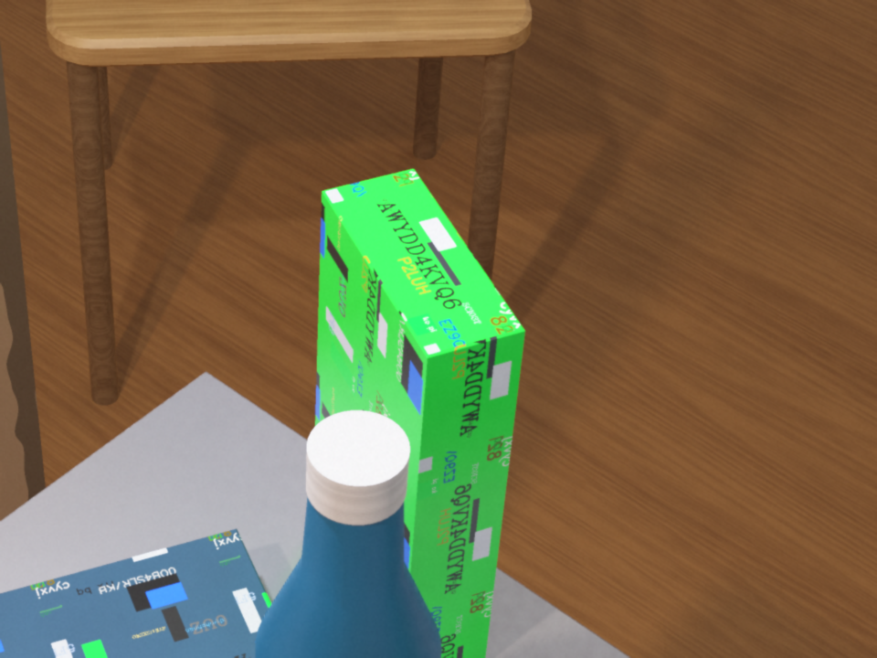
is the box located at 427,376 further away than 100 cm from cam
(yes/no)

no

What is the distance between the camera and pixel 333,345 (cm)? Digits only.

80.2

What's the length of the vector from pixel 71,578 to the box located at 427,376 (cm)? Digits only.

19.9

